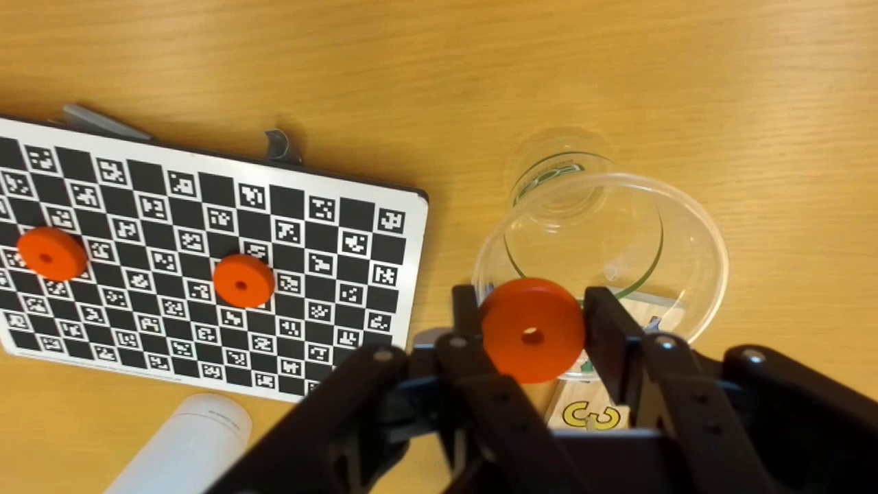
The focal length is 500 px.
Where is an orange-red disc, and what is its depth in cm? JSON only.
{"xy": [532, 309], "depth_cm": 15.9}
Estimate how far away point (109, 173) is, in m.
0.286
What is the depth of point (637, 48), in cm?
25.1
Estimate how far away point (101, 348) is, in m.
0.374
